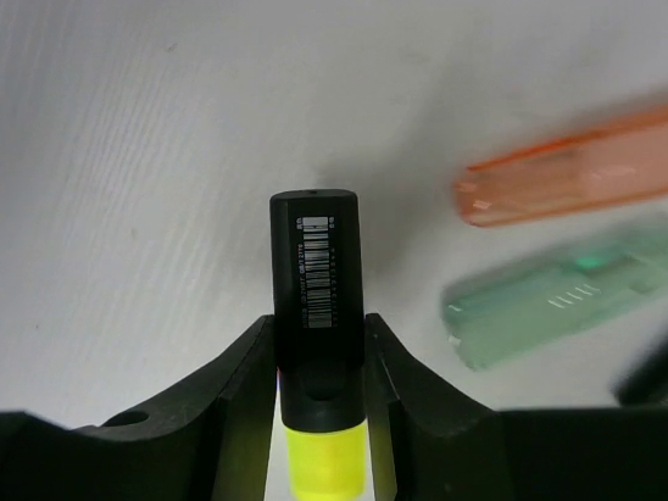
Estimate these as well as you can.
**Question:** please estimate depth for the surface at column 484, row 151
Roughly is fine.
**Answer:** 15 centimeters

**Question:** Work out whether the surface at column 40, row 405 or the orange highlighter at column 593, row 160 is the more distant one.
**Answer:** the surface at column 40, row 405

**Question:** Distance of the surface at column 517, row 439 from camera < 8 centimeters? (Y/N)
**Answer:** Y

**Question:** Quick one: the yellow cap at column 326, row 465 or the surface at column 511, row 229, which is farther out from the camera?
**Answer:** the surface at column 511, row 229

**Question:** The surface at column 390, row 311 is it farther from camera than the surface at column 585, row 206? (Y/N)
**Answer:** Y

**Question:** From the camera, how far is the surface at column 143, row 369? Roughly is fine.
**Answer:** 18 centimeters

